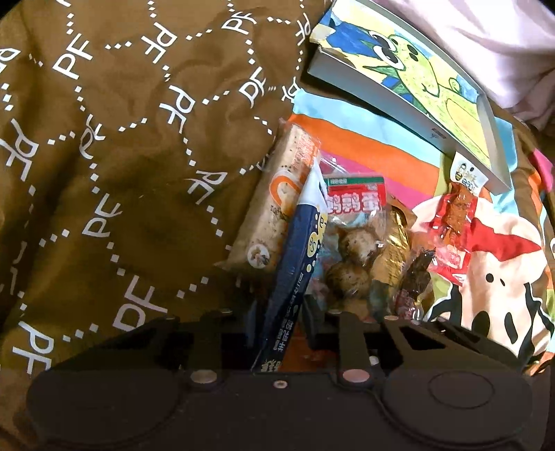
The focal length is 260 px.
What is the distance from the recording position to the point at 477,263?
0.273m

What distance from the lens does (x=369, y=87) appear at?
0.221 meters

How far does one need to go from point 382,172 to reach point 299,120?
0.101 meters

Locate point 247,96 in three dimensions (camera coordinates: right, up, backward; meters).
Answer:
(-0.026, 0.112, -0.181)

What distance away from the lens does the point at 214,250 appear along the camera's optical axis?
0.538 ft

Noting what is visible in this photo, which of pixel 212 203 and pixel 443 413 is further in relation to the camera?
pixel 212 203

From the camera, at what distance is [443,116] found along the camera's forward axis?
0.294m

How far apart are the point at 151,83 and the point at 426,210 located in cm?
31.4

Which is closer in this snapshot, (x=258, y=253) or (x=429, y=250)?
(x=258, y=253)

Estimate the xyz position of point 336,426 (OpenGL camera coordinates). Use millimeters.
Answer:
(12, -39, -43)

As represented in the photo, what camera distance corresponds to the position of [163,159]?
0.159m

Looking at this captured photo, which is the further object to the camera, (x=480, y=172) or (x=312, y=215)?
(x=480, y=172)

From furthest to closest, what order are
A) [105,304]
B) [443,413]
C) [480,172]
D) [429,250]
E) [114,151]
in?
1. [480,172]
2. [429,250]
3. [114,151]
4. [105,304]
5. [443,413]

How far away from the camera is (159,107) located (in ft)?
0.515

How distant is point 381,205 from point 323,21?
215 millimetres

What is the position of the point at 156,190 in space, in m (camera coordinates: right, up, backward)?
(-0.079, 0.031, -0.150)

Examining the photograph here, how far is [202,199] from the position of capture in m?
0.165

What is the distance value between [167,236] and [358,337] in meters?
0.119

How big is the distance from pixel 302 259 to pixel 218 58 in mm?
168

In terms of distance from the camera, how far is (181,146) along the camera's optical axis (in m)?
0.169

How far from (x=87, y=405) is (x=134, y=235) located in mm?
109

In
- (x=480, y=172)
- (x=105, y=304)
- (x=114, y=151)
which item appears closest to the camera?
(x=105, y=304)

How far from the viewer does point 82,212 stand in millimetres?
128
